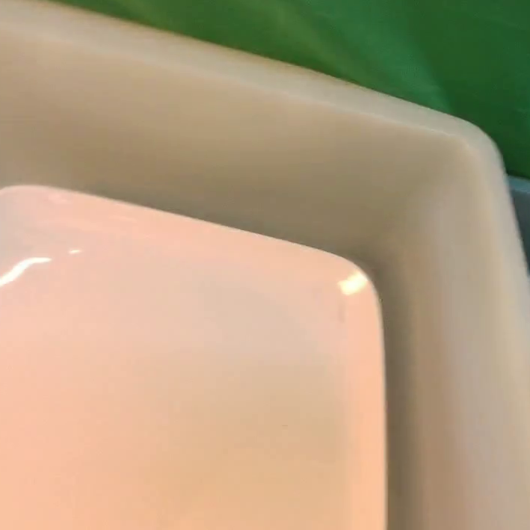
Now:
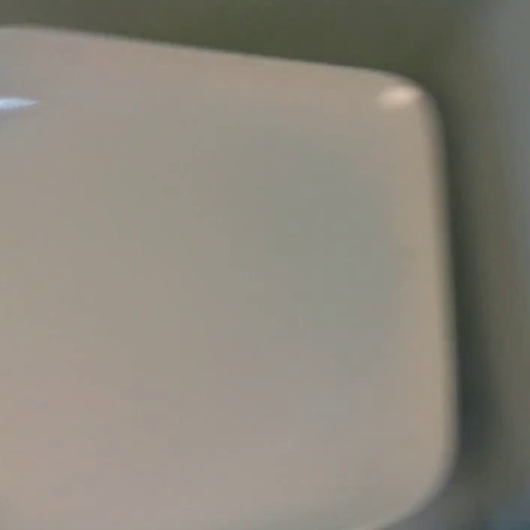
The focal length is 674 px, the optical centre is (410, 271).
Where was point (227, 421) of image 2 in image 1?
out of view
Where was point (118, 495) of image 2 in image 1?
out of view
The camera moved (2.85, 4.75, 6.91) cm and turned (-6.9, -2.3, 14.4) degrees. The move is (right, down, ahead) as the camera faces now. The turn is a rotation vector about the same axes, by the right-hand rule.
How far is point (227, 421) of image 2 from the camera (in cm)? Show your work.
Same point in image 1: out of view, so can't triangulate
Depth ≈ 28.9 cm
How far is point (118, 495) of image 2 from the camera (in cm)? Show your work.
Same point in image 1: out of view, so can't triangulate
Depth ≈ 26.5 cm
